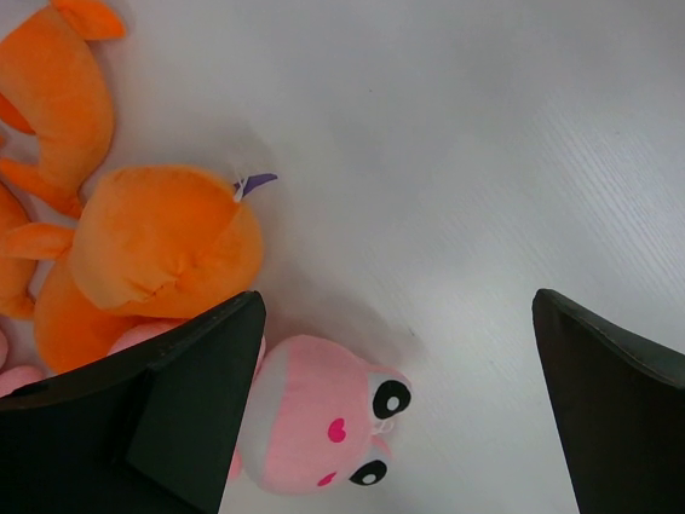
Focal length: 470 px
Swiping the orange shark toy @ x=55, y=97 toward the gripper: right or left, from the camera's view?
Answer: right
Which should a helper touch first if told to work through the objects from right to left in this photo, the pink plush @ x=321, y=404 or the orange shark toy?
Answer: the pink plush
Going from the top of the image toward the bottom, which do you get to later: the pink plush or the orange shark toy?
Answer: the pink plush
Scrolling through this picture from its lower end, which of the pink plush or the orange shark toy do you come across first?
Answer: the pink plush
